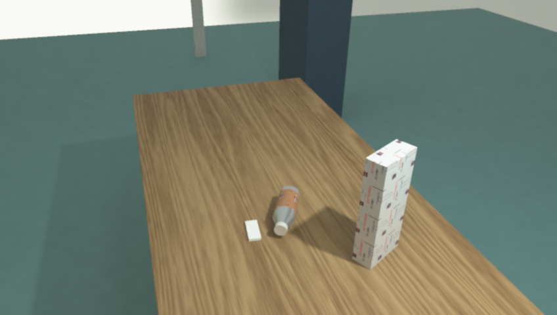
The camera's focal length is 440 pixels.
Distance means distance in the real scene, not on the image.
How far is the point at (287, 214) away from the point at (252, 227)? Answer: 0.091 meters
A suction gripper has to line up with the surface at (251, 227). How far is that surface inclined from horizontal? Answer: 0 degrees
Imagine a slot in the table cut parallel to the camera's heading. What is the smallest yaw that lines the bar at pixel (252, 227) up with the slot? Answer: 12 degrees
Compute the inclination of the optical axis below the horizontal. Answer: 31 degrees
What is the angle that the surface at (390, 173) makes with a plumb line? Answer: 0 degrees
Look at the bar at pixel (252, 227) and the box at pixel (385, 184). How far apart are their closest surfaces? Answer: 0.210 meters
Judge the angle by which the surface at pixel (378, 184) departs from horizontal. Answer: 90 degrees
